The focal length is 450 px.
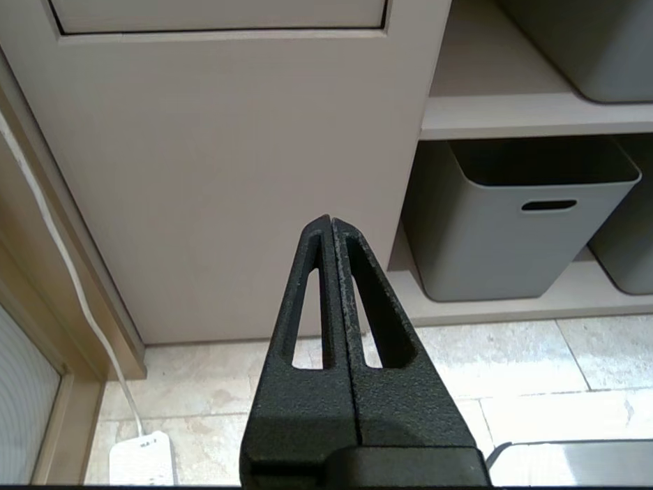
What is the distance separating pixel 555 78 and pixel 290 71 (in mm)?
381

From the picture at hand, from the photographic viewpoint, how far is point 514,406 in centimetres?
78.1

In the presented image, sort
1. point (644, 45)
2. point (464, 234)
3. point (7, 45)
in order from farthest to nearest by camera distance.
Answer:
point (464, 234), point (644, 45), point (7, 45)

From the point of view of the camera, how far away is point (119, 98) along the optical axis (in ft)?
1.436

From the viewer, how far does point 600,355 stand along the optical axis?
85.9 centimetres

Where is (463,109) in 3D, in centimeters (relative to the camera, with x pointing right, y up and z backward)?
(16.3, 16.4, -56.6)

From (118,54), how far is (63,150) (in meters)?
0.137

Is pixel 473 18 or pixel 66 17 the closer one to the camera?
pixel 66 17

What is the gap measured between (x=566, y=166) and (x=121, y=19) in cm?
71.5

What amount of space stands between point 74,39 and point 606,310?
3.160 ft

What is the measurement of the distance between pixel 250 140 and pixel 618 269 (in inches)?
30.12

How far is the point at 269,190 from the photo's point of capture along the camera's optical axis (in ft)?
1.825

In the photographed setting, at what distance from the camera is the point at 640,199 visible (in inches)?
32.60

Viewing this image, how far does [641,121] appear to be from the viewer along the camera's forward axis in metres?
0.569

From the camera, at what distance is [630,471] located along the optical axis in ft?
1.603

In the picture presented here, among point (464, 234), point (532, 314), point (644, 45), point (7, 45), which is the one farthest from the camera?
point (532, 314)

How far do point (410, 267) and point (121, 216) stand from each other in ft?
1.836

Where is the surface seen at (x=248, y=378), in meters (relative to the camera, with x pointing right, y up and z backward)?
(-0.138, -0.232, -0.786)

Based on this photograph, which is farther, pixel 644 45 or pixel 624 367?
pixel 624 367

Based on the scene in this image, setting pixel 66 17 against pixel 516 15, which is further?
pixel 516 15

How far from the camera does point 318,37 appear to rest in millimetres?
422

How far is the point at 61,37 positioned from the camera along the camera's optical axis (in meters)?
0.392

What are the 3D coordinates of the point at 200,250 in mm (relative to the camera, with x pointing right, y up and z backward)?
(-176, -7, -623)
